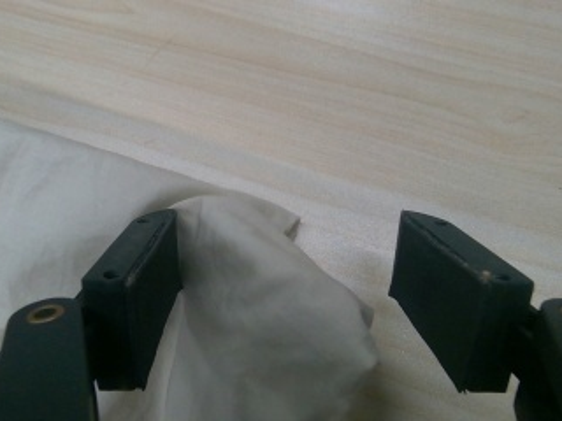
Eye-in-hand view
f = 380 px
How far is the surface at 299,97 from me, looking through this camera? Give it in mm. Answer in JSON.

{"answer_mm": 148}

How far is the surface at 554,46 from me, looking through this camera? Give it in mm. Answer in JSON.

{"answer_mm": 149}

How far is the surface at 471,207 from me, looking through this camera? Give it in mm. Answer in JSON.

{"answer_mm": 134}

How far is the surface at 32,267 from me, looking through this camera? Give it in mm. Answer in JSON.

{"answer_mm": 121}

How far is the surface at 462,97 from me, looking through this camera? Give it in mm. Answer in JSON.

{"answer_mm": 145}

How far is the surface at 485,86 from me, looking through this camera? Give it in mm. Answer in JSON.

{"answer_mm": 145}

